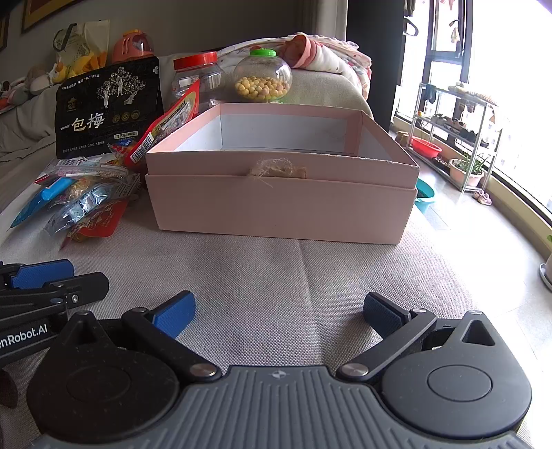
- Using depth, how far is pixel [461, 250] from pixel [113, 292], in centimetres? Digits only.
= 143.5
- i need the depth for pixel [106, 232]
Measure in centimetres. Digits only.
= 17.4
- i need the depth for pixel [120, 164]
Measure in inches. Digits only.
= 10.4
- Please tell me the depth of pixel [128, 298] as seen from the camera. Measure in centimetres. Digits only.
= 14.7
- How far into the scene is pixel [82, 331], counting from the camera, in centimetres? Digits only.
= 6.3
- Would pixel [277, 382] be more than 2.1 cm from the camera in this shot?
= Yes.
